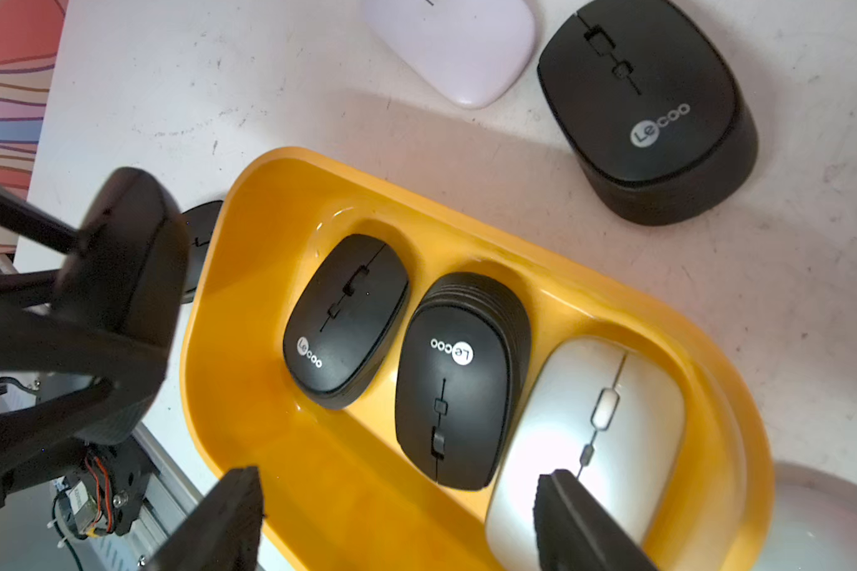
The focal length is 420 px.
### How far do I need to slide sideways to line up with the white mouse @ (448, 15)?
Right 1.9 cm

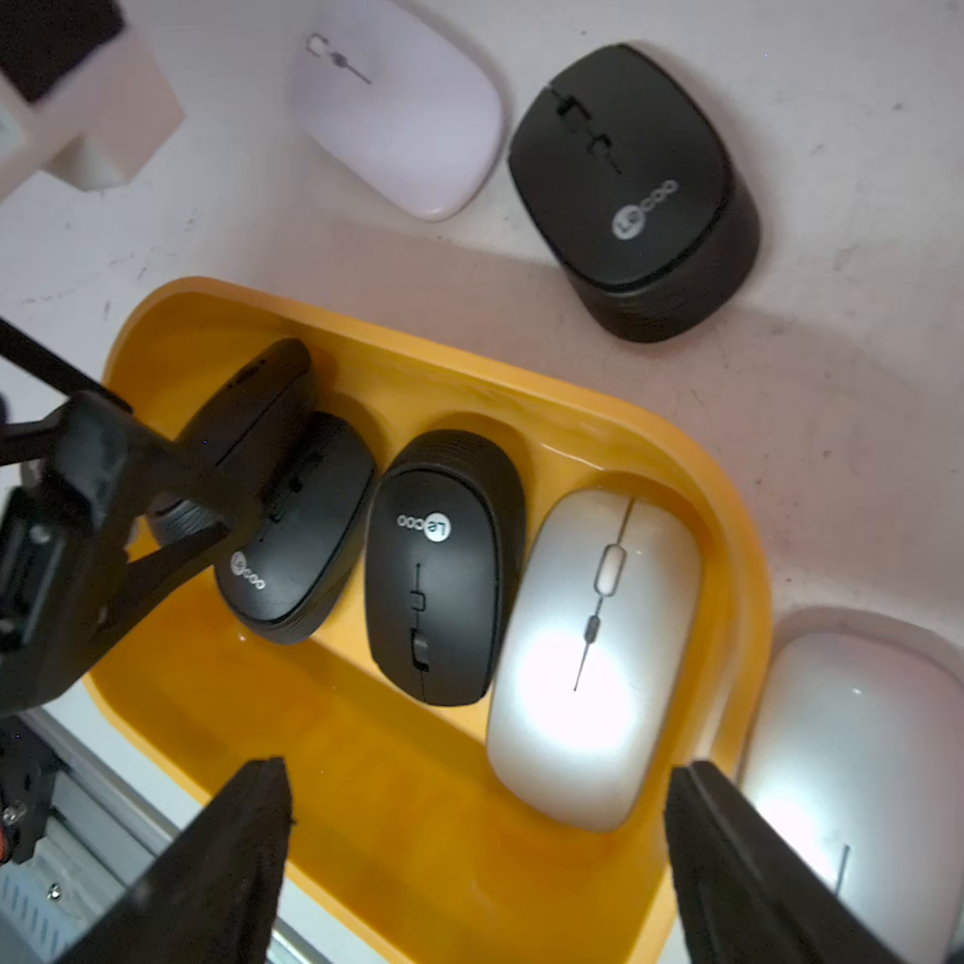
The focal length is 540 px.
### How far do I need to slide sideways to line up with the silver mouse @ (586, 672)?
Right 3.0 cm

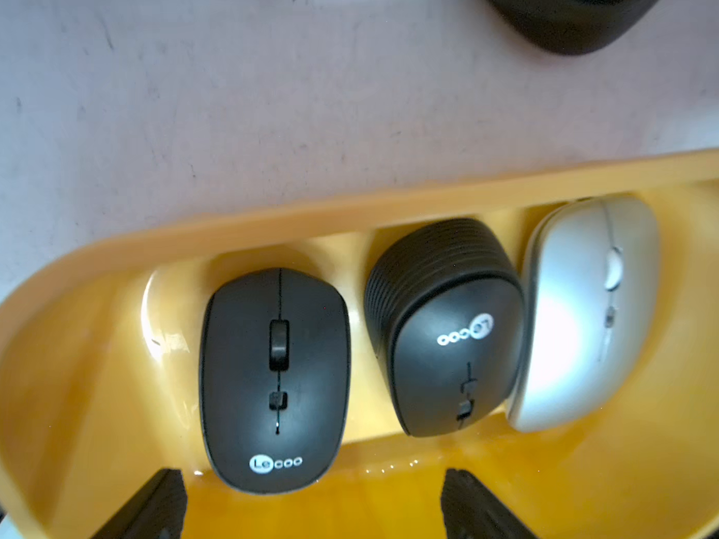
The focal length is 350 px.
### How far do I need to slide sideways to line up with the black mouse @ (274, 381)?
Left 1.3 cm

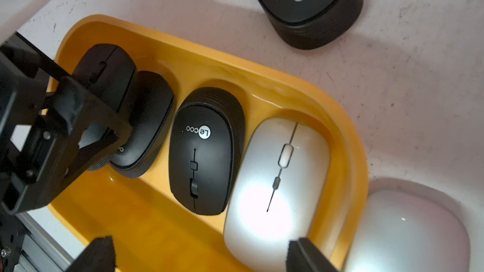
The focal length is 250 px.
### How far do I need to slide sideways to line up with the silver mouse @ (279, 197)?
Right 4.9 cm

